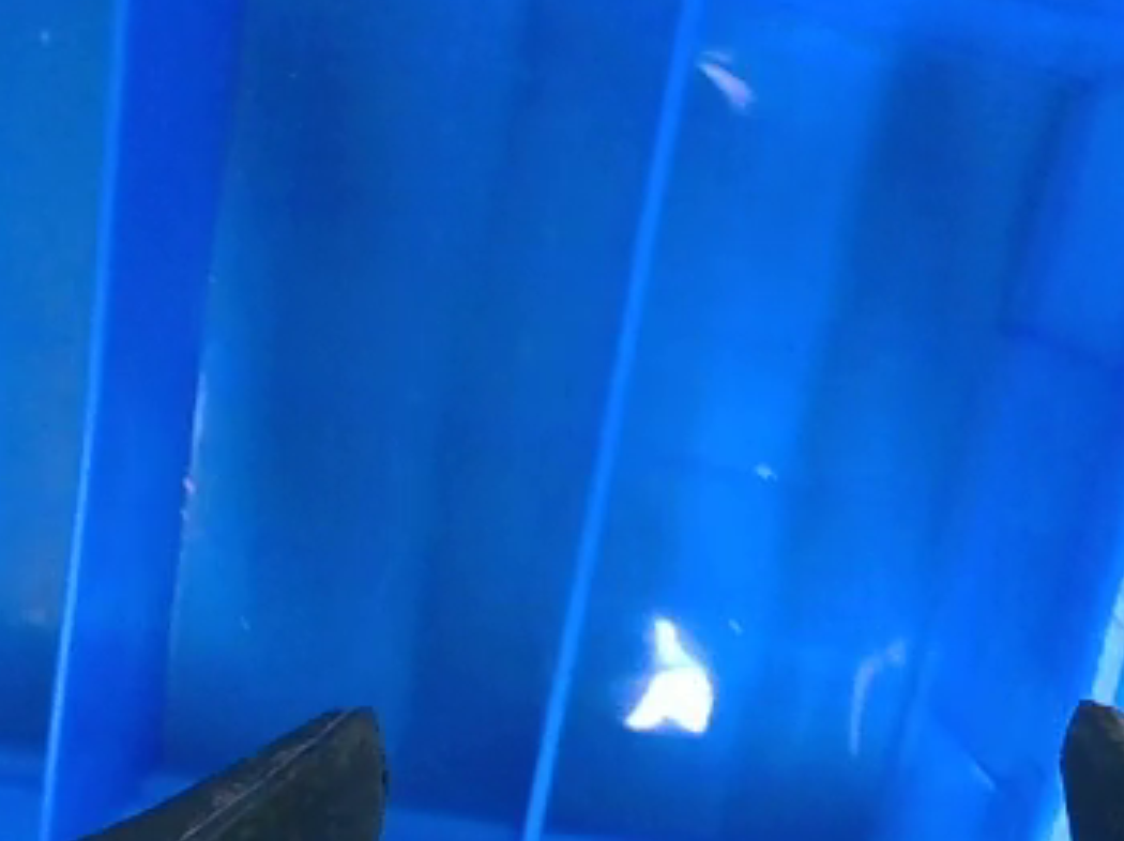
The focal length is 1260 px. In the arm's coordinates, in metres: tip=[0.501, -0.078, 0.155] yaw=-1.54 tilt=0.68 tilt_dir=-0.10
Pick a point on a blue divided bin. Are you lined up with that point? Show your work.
Blue divided bin: at (618, 296)
Going straight down, the gripper lands at: (663, 555)
Offset right in the image: about -0.008 m
Offset up in the image: about 0.055 m
Image right, in the arm's axes = (cos(yaw), sin(yaw)) = (cos(-1.54), sin(-1.54)) = (0.031, -1.000)
Image up, in the arm's axes = (-sin(yaw), cos(yaw)) = (1.000, 0.031)
Move = offset right * image right + offset up * image up = -0.008 * (0.031, -1.000) + 0.055 * (1.000, 0.031) = (0.055, 0.010) m
New position = tip + move = (0.501, -0.078) + (0.055, 0.010) = (0.556, -0.068) m
Distance to move = sqrt(0.055^2 + 0.010^2) = 0.056 m
Lined up (within 0.02 m)? 0.056 >= 0.02, so no
